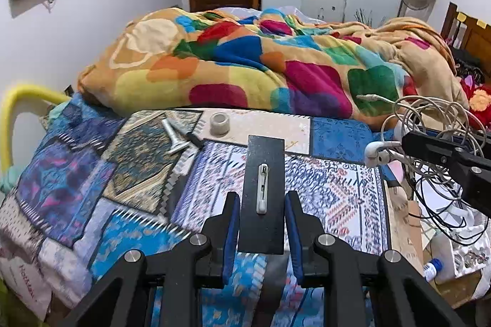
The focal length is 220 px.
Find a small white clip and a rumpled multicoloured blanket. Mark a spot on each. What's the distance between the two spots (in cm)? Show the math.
Small white clip: pixel (263, 188), depth ≈ 12.2 cm
Rumpled multicoloured blanket: pixel (263, 70), depth ≈ 50.9 cm
Offset across the image ≈ 20.1 cm
Depth offset = 50.9 - 12.2 = 38.7 cm
Straight-line distance = √(offset across the image² + depth offset²) = √(20.1² + 38.7²) = 43.6 cm
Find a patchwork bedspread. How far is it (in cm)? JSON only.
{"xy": [84, 170], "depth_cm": 30.7}
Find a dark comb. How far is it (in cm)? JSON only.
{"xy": [195, 140], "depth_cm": 37.9}
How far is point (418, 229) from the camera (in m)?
0.344
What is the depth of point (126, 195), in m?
0.303
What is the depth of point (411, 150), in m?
0.139
